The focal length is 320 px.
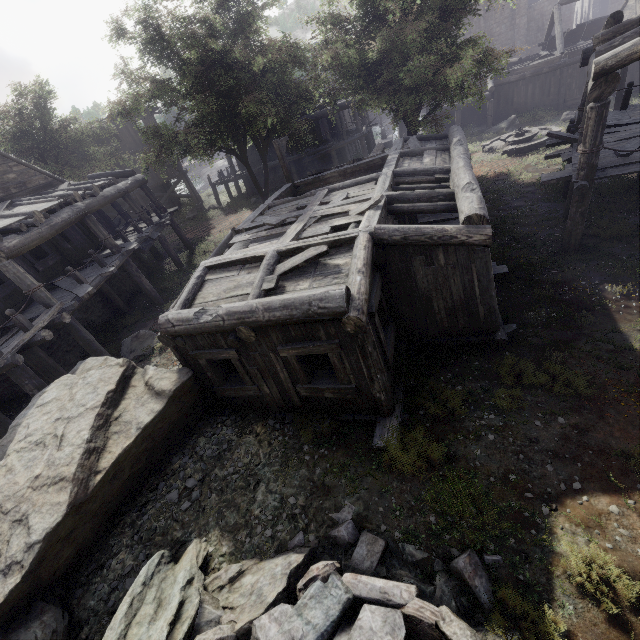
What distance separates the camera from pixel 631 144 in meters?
9.09

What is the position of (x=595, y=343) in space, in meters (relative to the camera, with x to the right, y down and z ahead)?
(6.01, 0.51, 6.98)

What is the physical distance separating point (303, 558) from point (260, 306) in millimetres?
4148

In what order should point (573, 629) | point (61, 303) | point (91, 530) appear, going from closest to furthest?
1. point (573, 629)
2. point (91, 530)
3. point (61, 303)

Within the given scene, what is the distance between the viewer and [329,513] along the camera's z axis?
5637 millimetres

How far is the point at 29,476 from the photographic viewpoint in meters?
5.81

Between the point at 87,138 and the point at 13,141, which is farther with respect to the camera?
the point at 87,138

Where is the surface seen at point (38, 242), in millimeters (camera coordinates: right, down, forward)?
(-9244, -2545, 10508)

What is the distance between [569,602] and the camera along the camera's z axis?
4004mm

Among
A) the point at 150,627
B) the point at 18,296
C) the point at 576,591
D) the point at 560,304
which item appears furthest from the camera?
the point at 18,296

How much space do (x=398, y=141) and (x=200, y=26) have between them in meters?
10.9

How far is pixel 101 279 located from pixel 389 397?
38.0ft

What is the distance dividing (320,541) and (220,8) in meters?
23.8

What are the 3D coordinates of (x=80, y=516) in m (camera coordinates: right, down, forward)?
(-4.16, 3.41, 5.56)

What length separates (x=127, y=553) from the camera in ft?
19.8

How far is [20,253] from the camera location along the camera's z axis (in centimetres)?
984

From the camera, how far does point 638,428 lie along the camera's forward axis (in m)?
5.41

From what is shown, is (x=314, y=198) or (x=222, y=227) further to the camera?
(x=222, y=227)

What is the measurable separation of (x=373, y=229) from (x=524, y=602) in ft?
20.7

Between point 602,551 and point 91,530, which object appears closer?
point 602,551

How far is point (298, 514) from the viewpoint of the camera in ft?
19.0

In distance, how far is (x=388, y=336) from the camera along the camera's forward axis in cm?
719

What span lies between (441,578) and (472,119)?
3254cm
